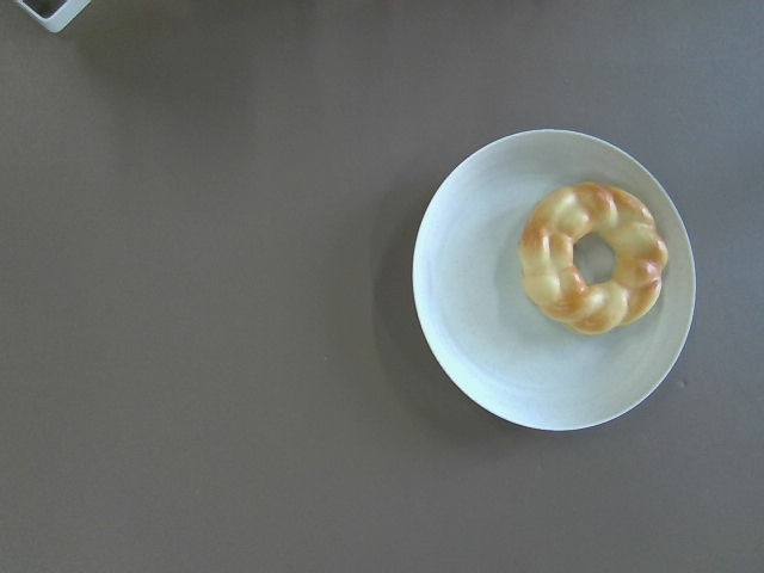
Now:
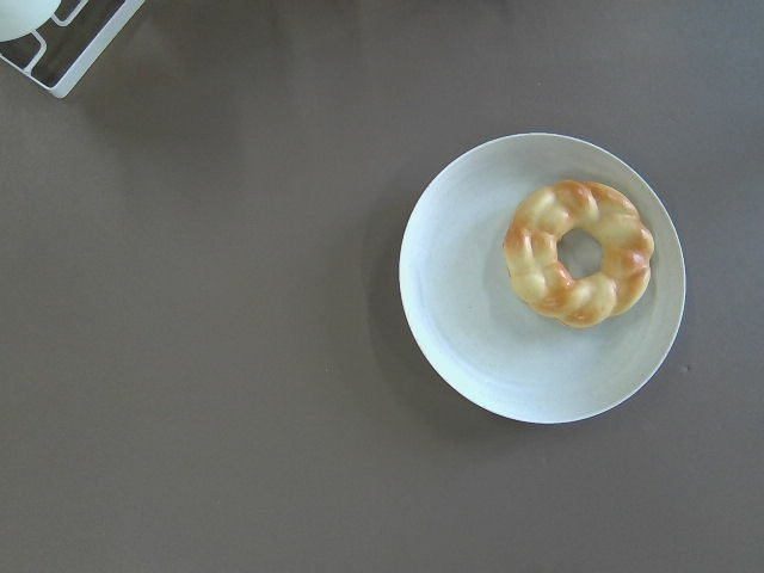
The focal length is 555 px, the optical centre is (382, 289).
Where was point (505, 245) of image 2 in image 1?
[521, 243]
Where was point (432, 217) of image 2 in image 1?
[448, 209]
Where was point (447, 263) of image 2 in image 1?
[458, 257]
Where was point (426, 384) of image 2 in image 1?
[427, 380]
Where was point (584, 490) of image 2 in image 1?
[575, 496]
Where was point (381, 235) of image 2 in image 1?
[393, 222]
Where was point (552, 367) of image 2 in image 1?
[555, 371]
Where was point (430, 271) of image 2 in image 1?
[441, 264]
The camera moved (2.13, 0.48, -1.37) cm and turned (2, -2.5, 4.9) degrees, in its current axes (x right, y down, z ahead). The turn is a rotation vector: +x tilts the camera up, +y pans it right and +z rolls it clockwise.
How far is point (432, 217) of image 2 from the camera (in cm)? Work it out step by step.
Match in image 1: (448, 209)
Lens distortion: small
With the camera's turn undone = (448, 209) rotated by (-2, 2.5, -4.9) degrees = (466, 222)
Parallax in x = 466 - 432 = 34 px
Pixels from centre = 466 - 382 = 84 px
Depth = (focal length × move right - pixels from centre × move ahead) / parallax = (555 × 2.13 - 84 × (-1.37)) / 34 = (1182.15 - (-115.08)) / 34 = 1297.23 / 34 = 38.2 cm
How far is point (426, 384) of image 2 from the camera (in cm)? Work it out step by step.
Match in image 1: (427, 380)
Lens distortion: small
With the camera's turn undone = (427, 380) rotated by (-2, 2.5, -4.9) degrees = (460, 395)
Parallax in x = 460 - 426 = 34 px
Pixels from centre = 460 - 382 = 78 px
Depth = (focal length × move right - pixels from centre × move ahead) / parallax = (555 × 2.13 - 78 × (-1.37)) / 34 = (1182.15 - (-106.86)) / 34 = 1289.01 / 34 = 37.9 cm
